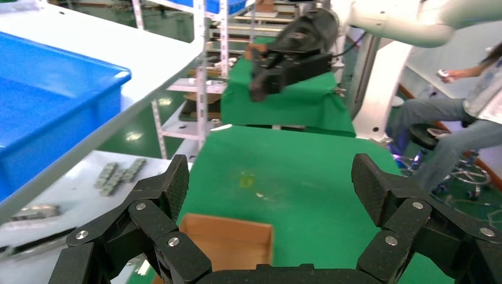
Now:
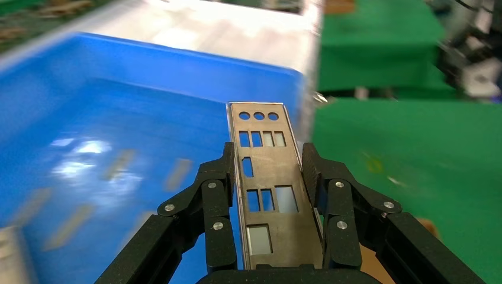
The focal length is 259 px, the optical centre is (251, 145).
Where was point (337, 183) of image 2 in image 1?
on the gripper
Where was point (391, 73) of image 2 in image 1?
[296, 113]
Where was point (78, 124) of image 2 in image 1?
out of view
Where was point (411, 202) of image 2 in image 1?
[267, 213]
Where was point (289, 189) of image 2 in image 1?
out of view
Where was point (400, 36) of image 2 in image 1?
[301, 83]
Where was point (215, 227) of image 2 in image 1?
on the gripper
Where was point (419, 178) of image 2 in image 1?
[281, 193]
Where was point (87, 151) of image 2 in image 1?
out of view
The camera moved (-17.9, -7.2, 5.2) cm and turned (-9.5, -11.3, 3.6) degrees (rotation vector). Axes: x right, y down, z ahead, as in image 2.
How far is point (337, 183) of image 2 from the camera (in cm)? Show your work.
Match in image 1: it moves with the camera, so can't triangulate
Depth by eye ≈ 11.9 cm
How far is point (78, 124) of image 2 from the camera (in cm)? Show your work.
Match in image 1: out of view, so can't triangulate
Depth by eye ≈ 32.2 cm
